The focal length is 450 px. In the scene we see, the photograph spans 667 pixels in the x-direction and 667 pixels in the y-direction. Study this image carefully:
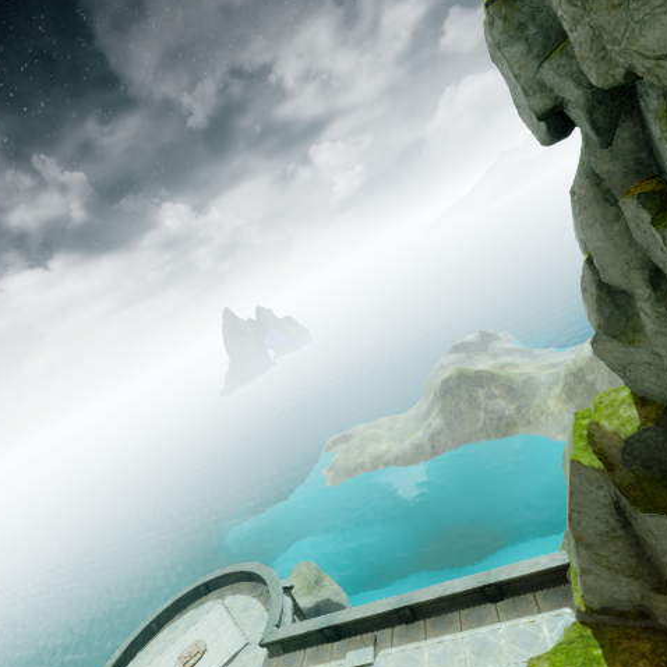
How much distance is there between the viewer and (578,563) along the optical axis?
48.0 feet

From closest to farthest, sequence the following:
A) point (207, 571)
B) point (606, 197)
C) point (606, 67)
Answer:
point (606, 67) < point (606, 197) < point (207, 571)

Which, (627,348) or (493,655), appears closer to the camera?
(627,348)

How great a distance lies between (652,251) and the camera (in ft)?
31.9

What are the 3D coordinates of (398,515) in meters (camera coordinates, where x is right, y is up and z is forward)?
(7.15, -20.94, 50.94)

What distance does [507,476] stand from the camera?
46513mm

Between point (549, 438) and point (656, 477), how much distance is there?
35111 millimetres

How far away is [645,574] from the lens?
1369cm

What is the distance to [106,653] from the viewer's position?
61.5 meters

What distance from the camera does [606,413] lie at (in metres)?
14.3

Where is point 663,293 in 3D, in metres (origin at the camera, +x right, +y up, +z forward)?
(7.06, 0.82, 10.38)

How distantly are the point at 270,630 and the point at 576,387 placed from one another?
3774cm

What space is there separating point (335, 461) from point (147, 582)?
4058cm

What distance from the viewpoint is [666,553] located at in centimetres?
1270

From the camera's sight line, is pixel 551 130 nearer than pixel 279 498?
Yes

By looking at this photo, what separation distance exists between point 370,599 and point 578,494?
29950 millimetres

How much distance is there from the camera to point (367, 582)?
146 ft

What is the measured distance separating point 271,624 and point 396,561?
26991 mm

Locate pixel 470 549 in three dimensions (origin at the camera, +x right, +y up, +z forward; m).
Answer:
(13.20, -21.22, 44.13)

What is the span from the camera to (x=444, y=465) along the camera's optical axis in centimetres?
5220

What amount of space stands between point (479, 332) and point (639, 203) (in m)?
66.1

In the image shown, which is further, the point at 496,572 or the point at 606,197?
the point at 496,572

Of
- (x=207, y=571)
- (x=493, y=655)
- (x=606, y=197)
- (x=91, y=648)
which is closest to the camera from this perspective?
(x=606, y=197)
